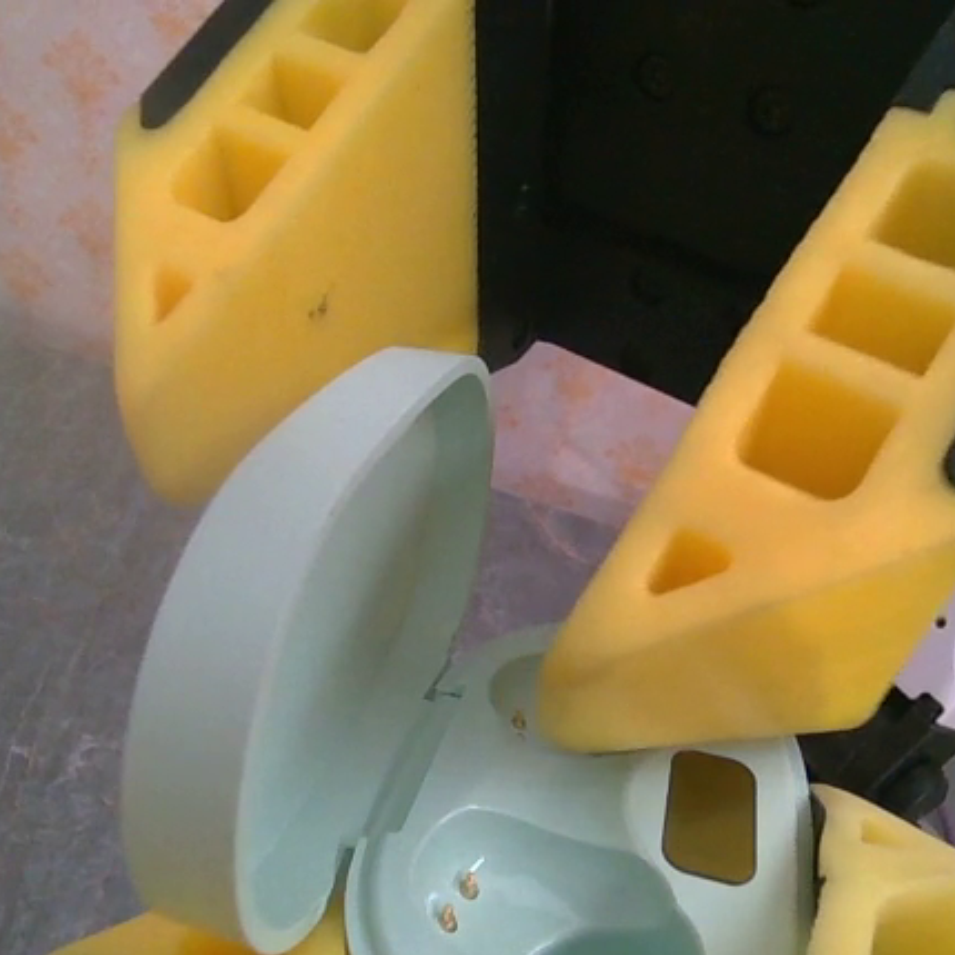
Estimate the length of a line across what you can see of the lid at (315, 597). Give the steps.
True size ≈ 4.4 cm
Opposite edges: (231, 935), (376, 355)
Size in the image = √((376 - 231)² + (935 - 355)²) = 598 px
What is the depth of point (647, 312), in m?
0.140
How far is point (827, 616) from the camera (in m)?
0.068
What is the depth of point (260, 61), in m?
0.092
